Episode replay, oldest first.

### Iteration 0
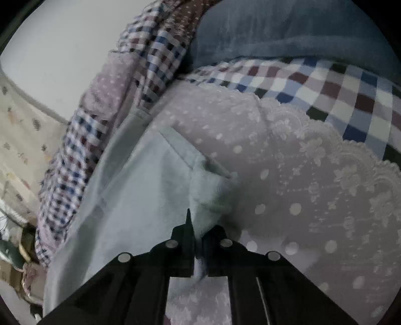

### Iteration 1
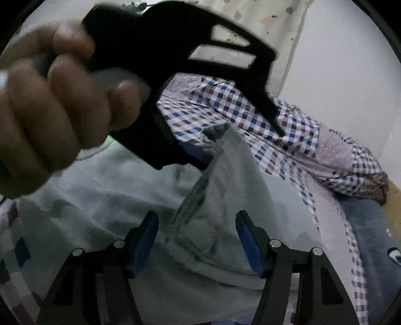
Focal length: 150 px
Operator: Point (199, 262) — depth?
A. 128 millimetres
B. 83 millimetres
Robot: A
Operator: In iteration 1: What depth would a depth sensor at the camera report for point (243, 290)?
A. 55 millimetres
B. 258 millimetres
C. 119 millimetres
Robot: C
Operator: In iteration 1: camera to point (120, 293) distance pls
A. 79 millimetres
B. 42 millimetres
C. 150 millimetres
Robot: B
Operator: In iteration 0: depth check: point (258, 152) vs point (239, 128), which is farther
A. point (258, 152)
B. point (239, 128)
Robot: B
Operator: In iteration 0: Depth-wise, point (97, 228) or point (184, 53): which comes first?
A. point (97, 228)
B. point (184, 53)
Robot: A
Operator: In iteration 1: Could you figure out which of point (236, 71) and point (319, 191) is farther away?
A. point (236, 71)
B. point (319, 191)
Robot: B
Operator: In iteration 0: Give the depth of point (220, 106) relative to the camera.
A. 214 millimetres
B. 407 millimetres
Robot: A
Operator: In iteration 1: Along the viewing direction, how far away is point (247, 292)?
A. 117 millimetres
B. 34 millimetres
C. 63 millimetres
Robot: A
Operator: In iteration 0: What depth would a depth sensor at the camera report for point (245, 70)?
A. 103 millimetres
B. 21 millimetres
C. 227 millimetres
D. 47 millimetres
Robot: C
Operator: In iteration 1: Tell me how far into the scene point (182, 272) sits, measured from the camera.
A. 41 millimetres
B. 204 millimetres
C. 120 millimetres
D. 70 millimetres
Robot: C
